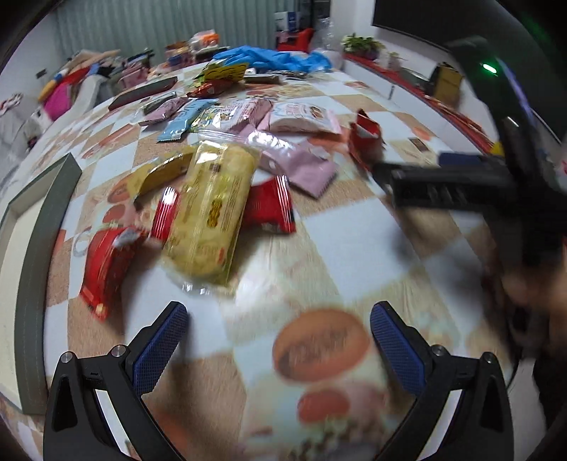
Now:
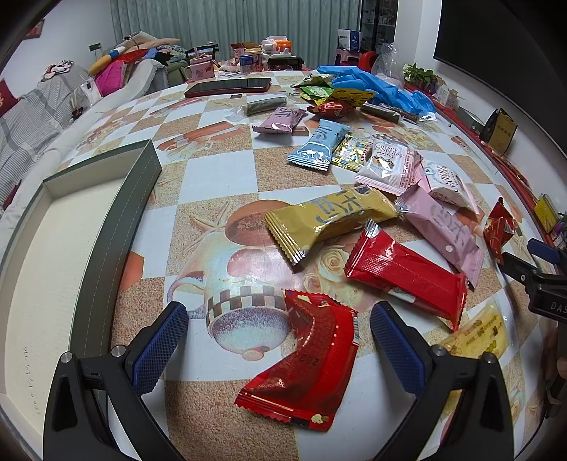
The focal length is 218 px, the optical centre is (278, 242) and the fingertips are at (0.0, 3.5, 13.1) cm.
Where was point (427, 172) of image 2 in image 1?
[273, 112]
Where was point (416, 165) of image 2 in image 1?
[267, 111]
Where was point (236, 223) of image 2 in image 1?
[114, 192]
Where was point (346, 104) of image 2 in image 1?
[223, 81]
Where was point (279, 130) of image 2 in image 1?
[155, 120]
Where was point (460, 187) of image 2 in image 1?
[313, 114]
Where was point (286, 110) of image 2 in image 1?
[167, 102]
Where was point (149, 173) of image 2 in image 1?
[71, 176]
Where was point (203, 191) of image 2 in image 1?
[102, 178]
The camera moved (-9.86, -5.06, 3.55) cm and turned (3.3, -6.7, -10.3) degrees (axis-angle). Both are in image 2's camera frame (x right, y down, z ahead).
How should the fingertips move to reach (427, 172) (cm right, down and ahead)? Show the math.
Same point in image 1: (273, 112)
Lens distortion: too large to triangulate
Depth by eye ≈ 15.9 cm
Right of the camera ≈ 13.8 cm
Down from the camera ≈ -6.5 cm
Offset = (right, down, depth) − fingertips = (13.8, -6.5, 15.9) − (0.0, 3.5, 13.1) = (13.8, -10.0, 2.8) cm
Is that point where the fingertips would close? no
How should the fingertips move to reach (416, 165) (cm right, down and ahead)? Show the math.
Same point in image 1: (267, 111)
Lens distortion: too large to triangulate
Depth by eye ≈ 15.9 cm
Right of the camera ≈ 12.5 cm
Down from the camera ≈ -6.9 cm
Offset = (right, down, depth) − fingertips = (12.5, -6.9, 15.9) − (0.0, 3.5, 13.1) = (12.5, -10.4, 2.8) cm
Is that point where the fingertips would close? no
